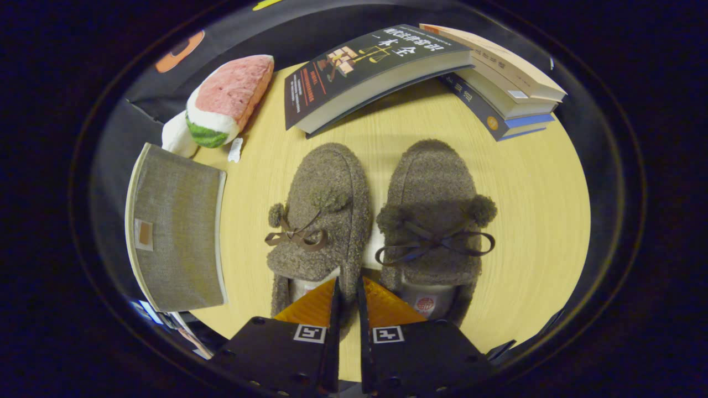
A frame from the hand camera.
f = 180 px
<question>Judge whether the dark book at column 365, row 71 lies more than 4 inches away from the camera. Write 1 for yes and 0 for no.</question>
<answer>1</answer>
<question>between the spot at column 463, row 108 and the spot at column 316, row 317 which is further from camera</question>
<answer>spot at column 463, row 108</answer>
<question>Is the spot at column 374, row 260 in excess of 4 inches from the lens? Write 1 for yes and 0 for no.</question>
<answer>1</answer>
<question>What's the distance from my viewpoint to the spot at column 313, row 254? (Unit: inches) No need to be exact.</question>
<answer>5</answer>
<question>Can you tell how far the spot at column 287, row 141 is from the camera? (Unit: inches) No need to be exact.</question>
<answer>9</answer>
<question>How far back from the lens is the spot at column 232, row 275? (Unit: inches) No need to be exact.</question>
<answer>8</answer>
